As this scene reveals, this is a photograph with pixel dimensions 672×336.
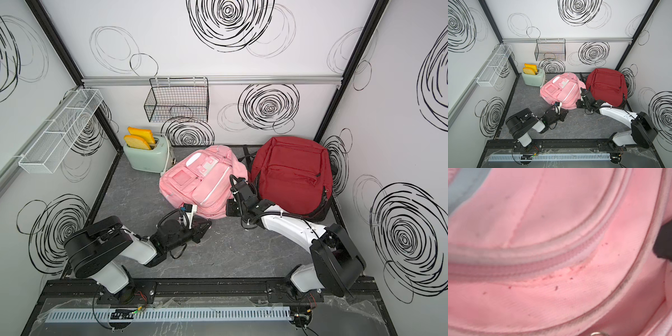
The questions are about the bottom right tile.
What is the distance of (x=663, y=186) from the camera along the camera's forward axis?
0.409ft

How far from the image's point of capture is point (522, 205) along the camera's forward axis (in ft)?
0.332

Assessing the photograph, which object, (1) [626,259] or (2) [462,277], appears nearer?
(2) [462,277]

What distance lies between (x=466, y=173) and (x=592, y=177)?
53 millimetres

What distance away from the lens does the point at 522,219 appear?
10.0 cm

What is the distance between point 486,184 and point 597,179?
4.9 cm

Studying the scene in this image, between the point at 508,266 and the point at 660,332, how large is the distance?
0.249ft

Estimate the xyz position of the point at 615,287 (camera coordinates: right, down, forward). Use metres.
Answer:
(0.029, 0.017, 0.112)

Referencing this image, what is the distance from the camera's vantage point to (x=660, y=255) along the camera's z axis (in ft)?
0.394

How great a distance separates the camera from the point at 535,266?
0.095 m

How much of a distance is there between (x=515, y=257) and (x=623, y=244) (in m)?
0.055

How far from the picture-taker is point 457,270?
3.42 inches

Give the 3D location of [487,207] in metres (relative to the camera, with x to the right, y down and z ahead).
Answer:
(-0.026, -0.015, 0.096)

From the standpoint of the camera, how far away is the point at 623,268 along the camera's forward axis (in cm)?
11.5

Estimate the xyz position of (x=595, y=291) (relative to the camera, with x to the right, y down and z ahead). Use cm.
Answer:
(1.8, 1.8, 10.8)

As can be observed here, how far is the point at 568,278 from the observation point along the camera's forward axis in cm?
10.5

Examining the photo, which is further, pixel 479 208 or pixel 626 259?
pixel 626 259

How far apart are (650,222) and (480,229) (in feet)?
0.274

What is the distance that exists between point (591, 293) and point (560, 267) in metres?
0.020

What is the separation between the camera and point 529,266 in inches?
3.70
